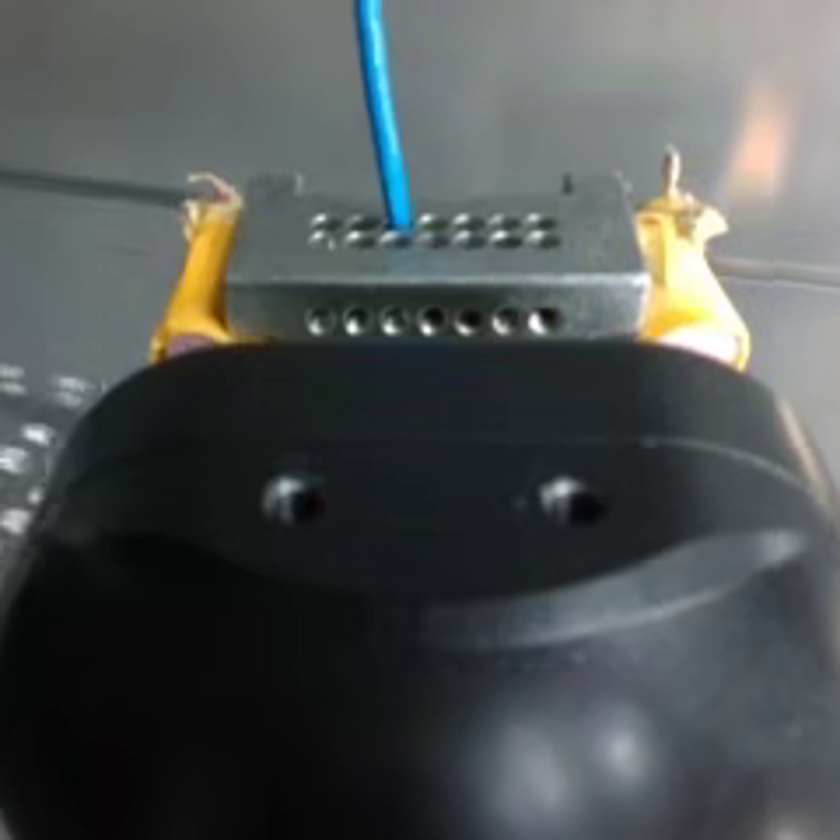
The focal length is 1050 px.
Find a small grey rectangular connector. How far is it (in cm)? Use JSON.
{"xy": [516, 267], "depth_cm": 12.0}
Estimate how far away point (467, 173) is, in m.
0.226
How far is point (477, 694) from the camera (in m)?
0.066
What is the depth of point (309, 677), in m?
0.067
